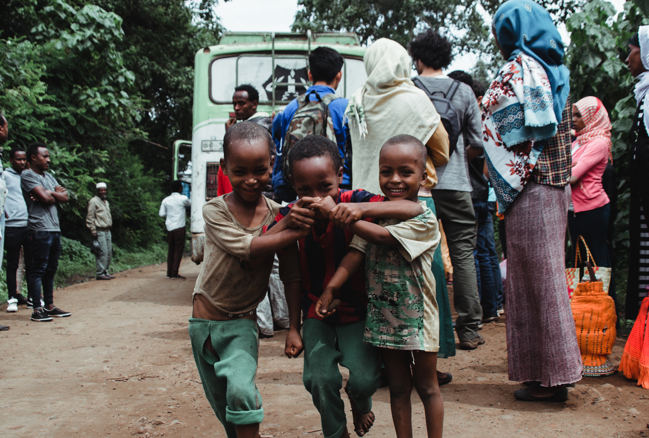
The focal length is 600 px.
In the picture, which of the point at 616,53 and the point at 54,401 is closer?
the point at 54,401

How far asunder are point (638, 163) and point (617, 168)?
103 inches

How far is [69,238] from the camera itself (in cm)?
1312

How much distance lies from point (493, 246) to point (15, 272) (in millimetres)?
5540

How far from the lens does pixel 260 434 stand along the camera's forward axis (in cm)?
301

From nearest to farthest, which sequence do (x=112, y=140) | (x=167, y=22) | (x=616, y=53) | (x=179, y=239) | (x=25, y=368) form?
(x=25, y=368) < (x=616, y=53) < (x=179, y=239) < (x=112, y=140) < (x=167, y=22)

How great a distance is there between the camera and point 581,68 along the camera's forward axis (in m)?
6.95

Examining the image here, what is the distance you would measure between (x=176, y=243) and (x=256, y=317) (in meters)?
9.28

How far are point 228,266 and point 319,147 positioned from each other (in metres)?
0.63

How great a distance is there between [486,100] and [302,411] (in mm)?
2070

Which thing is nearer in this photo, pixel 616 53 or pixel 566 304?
pixel 566 304

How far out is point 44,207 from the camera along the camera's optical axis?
265 inches

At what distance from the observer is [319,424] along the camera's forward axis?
315 centimetres

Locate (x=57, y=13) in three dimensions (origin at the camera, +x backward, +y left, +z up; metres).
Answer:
(-12.04, 5.47, 4.19)

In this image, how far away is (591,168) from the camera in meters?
4.87

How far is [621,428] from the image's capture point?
2944 millimetres

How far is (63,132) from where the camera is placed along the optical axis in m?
11.9

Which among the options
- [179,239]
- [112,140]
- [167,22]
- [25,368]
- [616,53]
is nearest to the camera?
[25,368]

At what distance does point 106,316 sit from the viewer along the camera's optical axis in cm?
708

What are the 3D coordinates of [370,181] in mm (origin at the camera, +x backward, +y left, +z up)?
(-3652, -279, 233)

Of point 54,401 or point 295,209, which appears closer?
point 295,209

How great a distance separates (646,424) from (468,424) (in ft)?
2.82

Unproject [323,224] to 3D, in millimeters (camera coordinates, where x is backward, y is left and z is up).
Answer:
(-2484, 5, -24)
